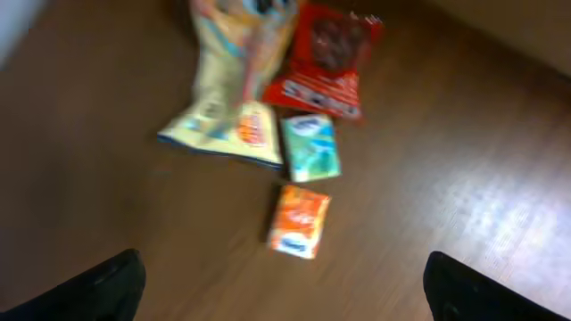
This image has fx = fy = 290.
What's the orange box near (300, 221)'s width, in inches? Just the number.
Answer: 2.3
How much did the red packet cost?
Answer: Can't tell from the photo.
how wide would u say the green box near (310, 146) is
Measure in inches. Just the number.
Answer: 2.2
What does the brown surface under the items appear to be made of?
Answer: It looks like it is made of wood or a wood-like material.
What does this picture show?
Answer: A blurry view of a red packet, a cream-colored bag and two small colorful packets on a brown surface, with two dark gripper tips at the bottom edge.
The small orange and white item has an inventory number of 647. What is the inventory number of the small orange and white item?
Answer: 647
